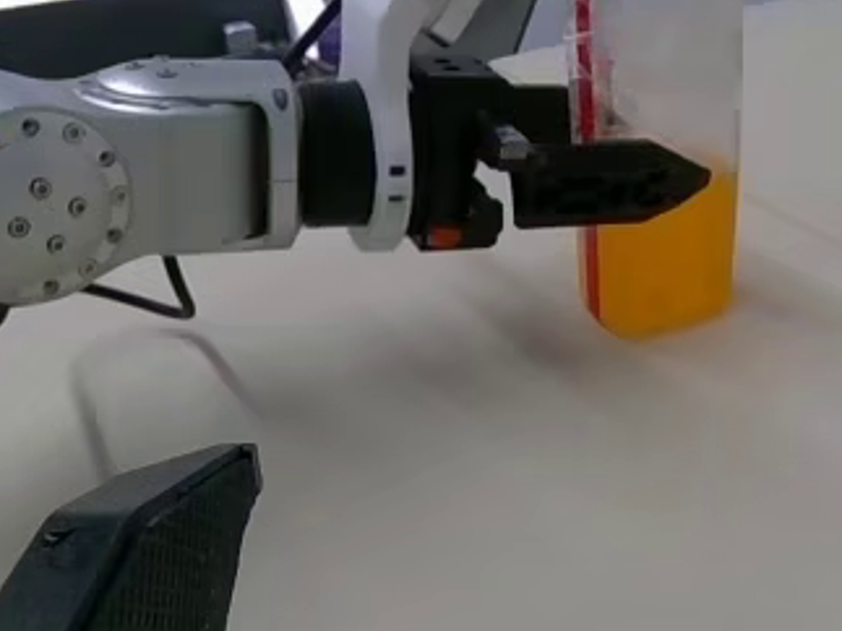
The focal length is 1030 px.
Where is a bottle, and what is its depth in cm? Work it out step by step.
Location: (655, 43)
Opposite edges: (572, 110), (739, 110)
Size in pixels = 739 - 572 = 167 px
True size ≈ 5.9 cm
Distance from the camera = focal length * true size / size in pixels = 1030 * 5.9 / 167 = 36.4 cm
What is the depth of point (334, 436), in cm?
35.6
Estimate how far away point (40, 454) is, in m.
0.364
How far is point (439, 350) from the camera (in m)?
0.401
